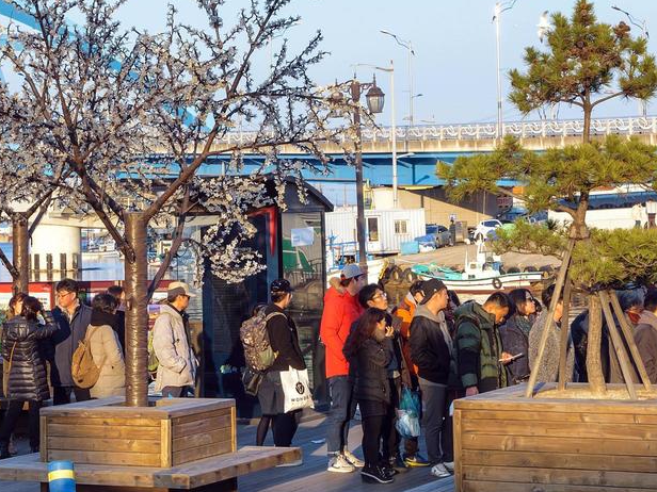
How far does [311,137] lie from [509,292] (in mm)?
2624

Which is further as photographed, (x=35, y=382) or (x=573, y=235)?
(x=573, y=235)

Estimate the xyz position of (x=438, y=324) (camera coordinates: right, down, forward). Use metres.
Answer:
(1.01, 0.72, 14.33)

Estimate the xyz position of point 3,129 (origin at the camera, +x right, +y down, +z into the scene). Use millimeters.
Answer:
(-3061, -1100, 14246)

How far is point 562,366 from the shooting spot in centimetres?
1089

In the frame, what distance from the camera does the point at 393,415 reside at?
47.1 feet

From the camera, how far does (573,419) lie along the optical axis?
10010 millimetres

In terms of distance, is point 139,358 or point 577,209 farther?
point 577,209

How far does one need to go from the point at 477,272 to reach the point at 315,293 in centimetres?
3857

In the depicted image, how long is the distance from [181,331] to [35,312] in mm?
1588

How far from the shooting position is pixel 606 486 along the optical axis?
32.5ft

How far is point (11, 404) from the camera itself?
1515cm

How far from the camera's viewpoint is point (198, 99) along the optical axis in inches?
569

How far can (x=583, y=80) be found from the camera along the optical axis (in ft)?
118

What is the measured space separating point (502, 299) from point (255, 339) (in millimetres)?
2518

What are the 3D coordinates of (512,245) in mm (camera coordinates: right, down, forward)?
(4413, -24, 37709)

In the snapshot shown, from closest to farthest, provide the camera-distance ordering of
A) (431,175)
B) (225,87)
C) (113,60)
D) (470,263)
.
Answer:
(225,87) < (113,60) < (470,263) < (431,175)

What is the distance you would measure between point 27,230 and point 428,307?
23.2 ft

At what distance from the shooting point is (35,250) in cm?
2275

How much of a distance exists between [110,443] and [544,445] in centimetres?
367

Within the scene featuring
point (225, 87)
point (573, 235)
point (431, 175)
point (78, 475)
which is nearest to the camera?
point (78, 475)

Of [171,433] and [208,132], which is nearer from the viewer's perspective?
[171,433]

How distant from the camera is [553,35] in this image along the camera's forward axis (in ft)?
119
